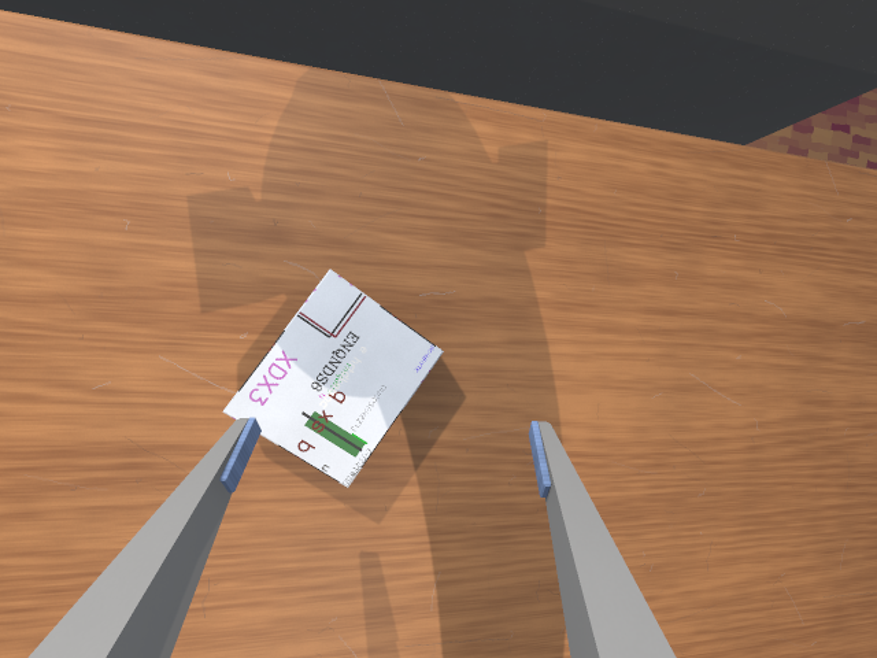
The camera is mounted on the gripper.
The sideways correction needed to align the end effector with the box at pixel <336, 379> is 3.3 cm to the left.
The sideways correction needed to align the end effector with the spot at <239, 58> is 8.5 cm to the left.
The sideways correction needed to align the end effector with the spot at <740, 295> is 21.5 cm to the right.
The sideways correction needed to align the end effector with the spot at <641, 568> is 14.8 cm to the right.
The remaining forward travel before the fingers are even with the box at pixel <336, 379> is 4.1 cm.
The scene depth at the spot at <740, 295> is 26.2 cm.
